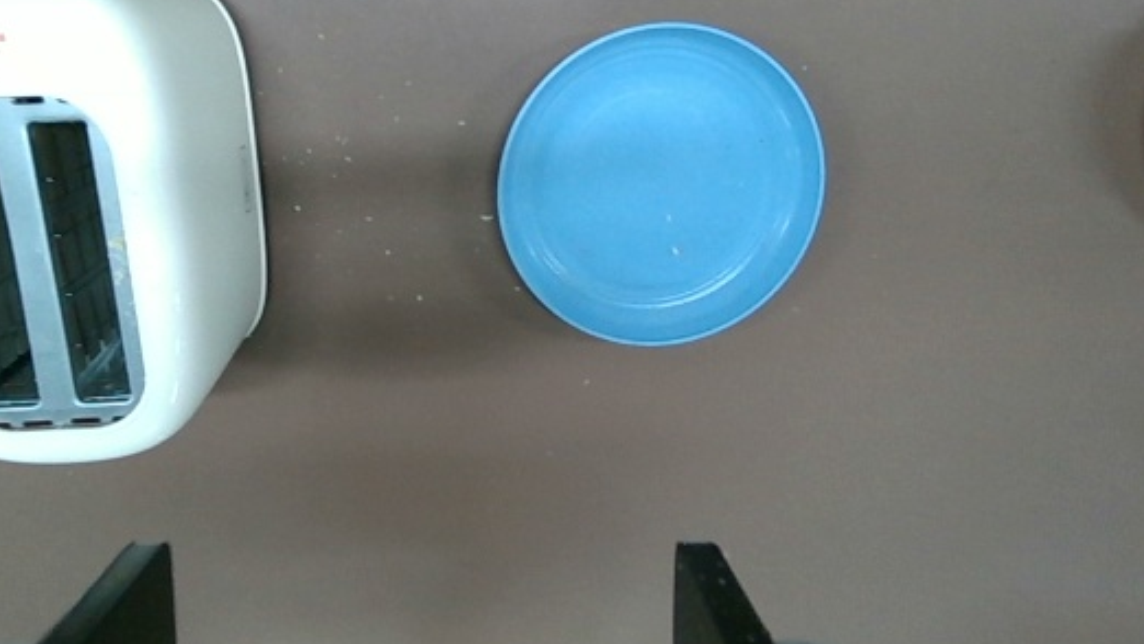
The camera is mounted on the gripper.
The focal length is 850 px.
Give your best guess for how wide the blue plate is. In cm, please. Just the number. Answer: 20.0
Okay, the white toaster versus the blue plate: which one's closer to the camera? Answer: white toaster
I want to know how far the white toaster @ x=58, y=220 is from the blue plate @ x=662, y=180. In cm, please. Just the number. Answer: 33.9
